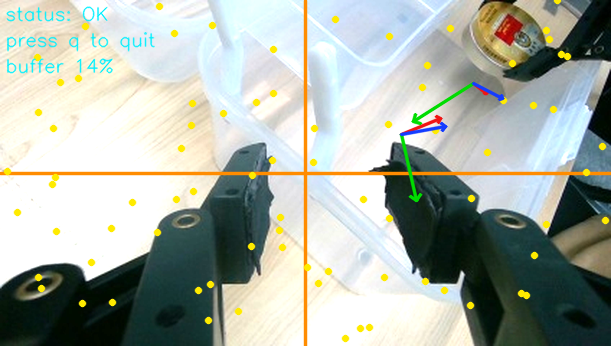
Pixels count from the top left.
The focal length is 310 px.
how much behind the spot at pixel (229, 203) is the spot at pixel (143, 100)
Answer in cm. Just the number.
16.5

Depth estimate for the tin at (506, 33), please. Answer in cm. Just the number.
27.9

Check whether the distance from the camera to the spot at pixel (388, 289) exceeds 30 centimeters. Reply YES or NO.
NO

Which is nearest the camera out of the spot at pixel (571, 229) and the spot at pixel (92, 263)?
spot at pixel (92, 263)

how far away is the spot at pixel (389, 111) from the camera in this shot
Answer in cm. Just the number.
30.2

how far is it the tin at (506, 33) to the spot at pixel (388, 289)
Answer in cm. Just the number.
25.1

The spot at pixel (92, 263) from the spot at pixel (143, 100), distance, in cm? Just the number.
12.4

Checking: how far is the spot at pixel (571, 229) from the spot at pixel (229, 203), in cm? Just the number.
44.3

